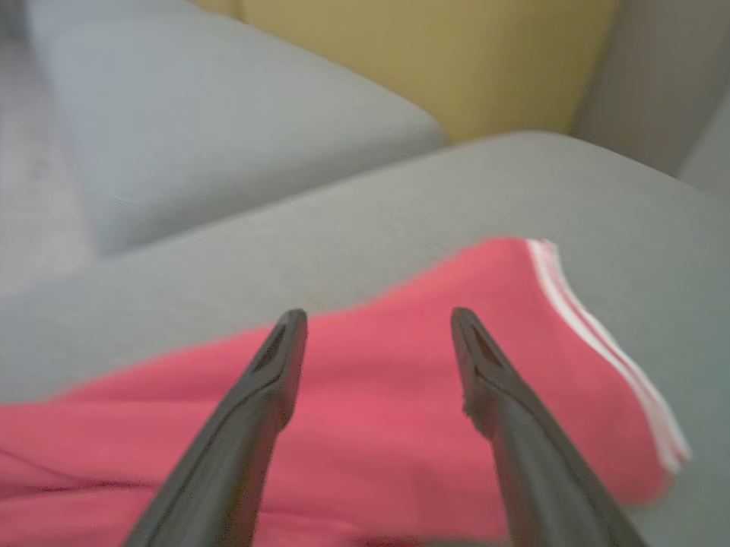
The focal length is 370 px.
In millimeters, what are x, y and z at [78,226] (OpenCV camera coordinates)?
(-736, -122, 966)

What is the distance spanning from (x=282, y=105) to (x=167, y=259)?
1.322 ft

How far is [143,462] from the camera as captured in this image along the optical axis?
17.0cm

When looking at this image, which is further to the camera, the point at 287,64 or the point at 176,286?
the point at 287,64

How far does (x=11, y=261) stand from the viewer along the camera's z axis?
87.2 centimetres

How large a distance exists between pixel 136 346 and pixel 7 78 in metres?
2.44

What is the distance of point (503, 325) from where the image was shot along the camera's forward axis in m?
0.22

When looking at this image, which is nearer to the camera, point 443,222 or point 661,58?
point 443,222

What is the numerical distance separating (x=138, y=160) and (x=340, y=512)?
0.52 m

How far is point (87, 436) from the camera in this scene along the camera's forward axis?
0.579ft

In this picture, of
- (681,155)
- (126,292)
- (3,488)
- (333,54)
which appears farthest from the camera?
(333,54)

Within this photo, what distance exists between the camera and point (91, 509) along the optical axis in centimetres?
15.7

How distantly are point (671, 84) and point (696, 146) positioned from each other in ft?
0.63

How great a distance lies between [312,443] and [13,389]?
20.0 centimetres

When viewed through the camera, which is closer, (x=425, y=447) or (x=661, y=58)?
(x=425, y=447)

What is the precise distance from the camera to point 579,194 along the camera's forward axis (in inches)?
16.15

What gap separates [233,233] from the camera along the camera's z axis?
34.9cm

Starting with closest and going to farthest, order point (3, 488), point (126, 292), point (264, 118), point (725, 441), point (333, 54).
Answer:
1. point (3, 488)
2. point (725, 441)
3. point (126, 292)
4. point (264, 118)
5. point (333, 54)

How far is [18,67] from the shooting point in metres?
1.93

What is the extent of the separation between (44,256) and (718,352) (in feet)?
3.98

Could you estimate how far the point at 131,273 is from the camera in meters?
0.31

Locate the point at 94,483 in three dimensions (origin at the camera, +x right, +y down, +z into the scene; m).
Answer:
(-0.126, 0.098, 0.167)

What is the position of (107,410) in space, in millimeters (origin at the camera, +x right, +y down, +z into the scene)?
(-131, 70, 187)
